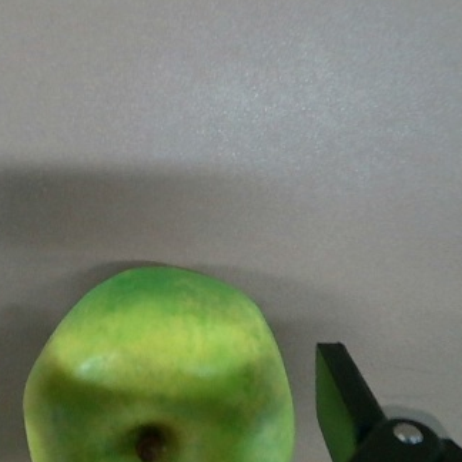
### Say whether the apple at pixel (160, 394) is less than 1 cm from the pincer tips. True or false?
False

